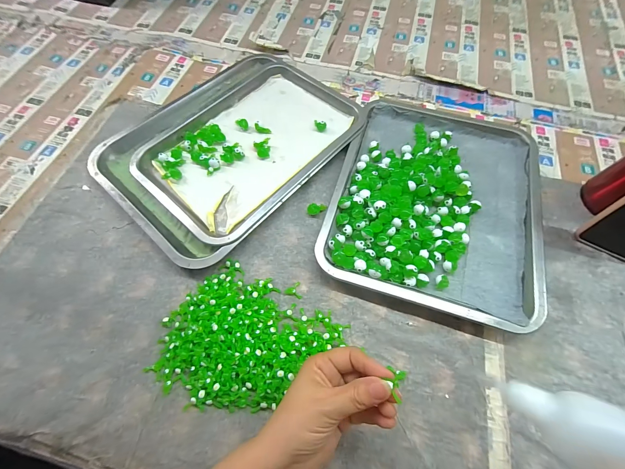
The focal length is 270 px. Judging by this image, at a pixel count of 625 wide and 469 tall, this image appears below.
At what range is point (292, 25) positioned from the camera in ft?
1.80

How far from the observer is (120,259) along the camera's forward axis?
1.101ft

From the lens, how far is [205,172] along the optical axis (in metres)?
0.39

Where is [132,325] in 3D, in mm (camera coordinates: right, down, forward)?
(-205, 103, 305)

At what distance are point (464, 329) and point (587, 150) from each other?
368 mm

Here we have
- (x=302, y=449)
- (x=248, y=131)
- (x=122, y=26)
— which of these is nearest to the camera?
(x=302, y=449)

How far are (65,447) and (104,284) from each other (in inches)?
6.18

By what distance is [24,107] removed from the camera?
0.45 meters

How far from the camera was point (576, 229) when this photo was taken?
350 mm

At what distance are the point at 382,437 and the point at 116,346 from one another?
0.29 metres

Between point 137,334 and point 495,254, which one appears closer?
point 137,334

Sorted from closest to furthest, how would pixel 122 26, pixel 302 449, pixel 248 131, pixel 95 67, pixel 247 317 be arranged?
1. pixel 302 449
2. pixel 247 317
3. pixel 248 131
4. pixel 95 67
5. pixel 122 26

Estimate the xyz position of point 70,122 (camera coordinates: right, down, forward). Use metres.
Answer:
(-0.390, -0.180, 0.432)

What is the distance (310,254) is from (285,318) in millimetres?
84

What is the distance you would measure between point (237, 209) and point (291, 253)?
9.8 cm

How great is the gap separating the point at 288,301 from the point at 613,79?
69.2 centimetres

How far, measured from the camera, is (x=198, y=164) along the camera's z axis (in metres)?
0.39

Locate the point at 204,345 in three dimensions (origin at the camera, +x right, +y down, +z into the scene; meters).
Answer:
(-0.112, 0.115, 0.278)

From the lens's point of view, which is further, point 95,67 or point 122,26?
point 122,26

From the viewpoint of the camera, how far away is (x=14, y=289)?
1.044 ft

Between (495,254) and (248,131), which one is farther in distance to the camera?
(248,131)

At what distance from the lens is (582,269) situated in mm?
335

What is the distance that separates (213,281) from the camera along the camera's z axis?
0.32m
